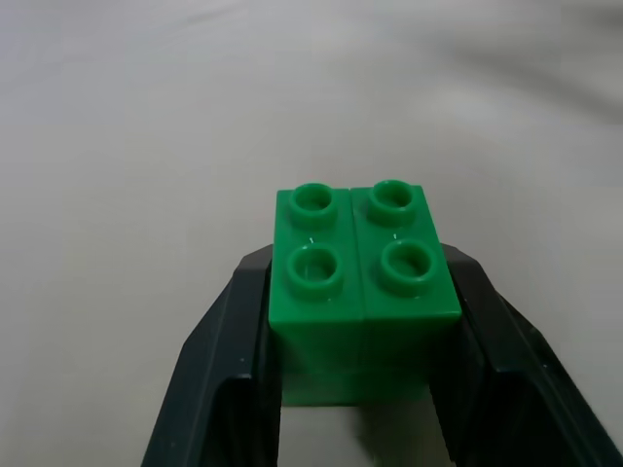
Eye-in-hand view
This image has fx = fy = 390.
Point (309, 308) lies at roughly 6 cm from the camera.
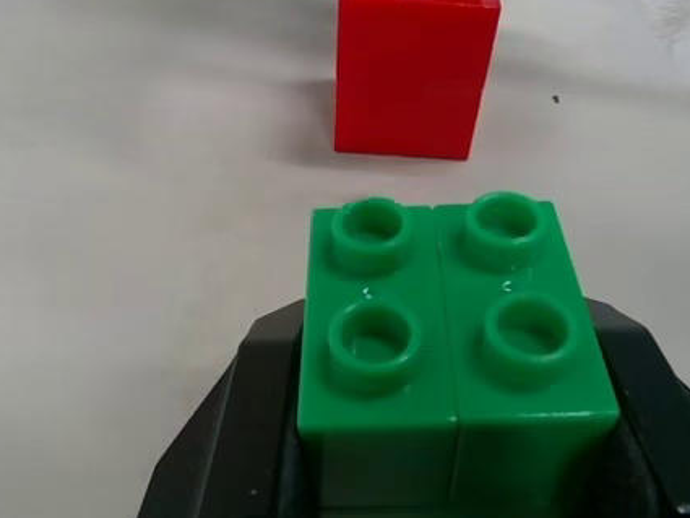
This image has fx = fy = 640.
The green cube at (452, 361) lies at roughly 7 cm from the camera.
